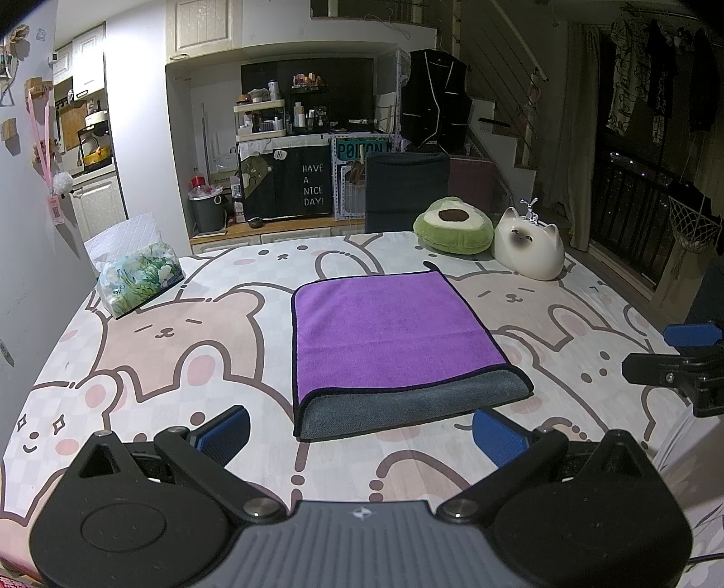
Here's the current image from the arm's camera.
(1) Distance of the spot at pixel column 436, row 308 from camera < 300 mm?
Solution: No.
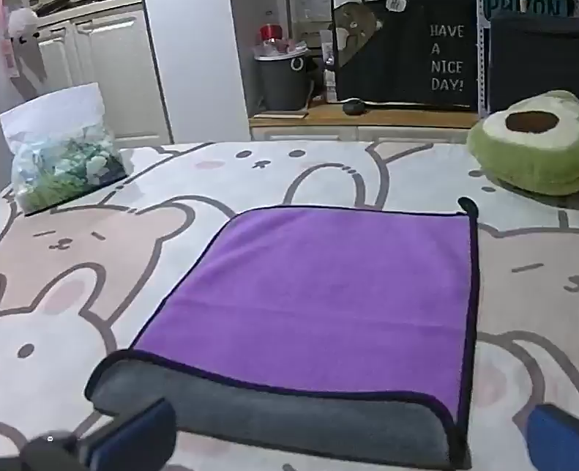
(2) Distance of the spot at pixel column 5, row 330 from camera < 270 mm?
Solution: No.
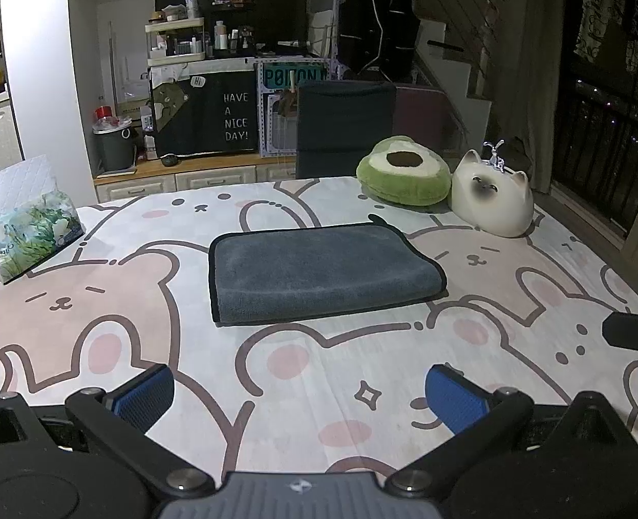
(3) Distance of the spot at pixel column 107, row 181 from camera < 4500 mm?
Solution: Yes.
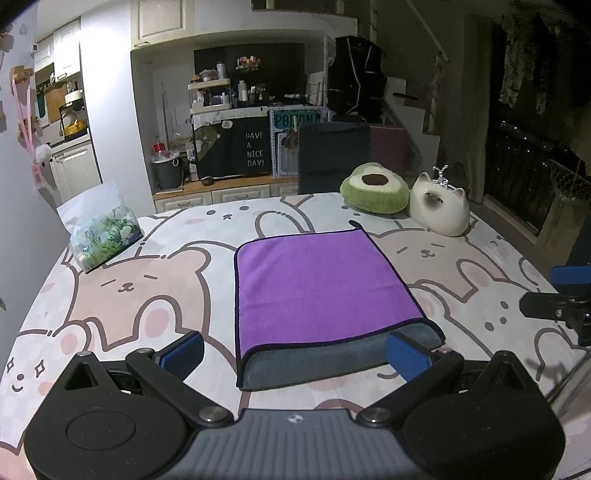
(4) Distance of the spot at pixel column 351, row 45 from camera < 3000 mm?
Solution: Yes.
